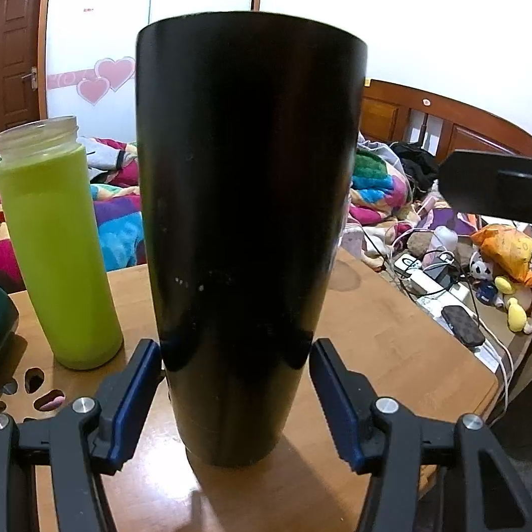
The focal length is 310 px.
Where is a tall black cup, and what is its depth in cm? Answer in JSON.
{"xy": [241, 244], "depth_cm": 7.1}
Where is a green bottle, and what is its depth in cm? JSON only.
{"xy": [56, 249], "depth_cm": 16.4}
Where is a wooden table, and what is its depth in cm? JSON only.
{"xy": [387, 344], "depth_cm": 26.2}
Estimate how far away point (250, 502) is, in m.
0.144
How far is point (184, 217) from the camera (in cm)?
7.0
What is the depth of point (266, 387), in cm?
10.3
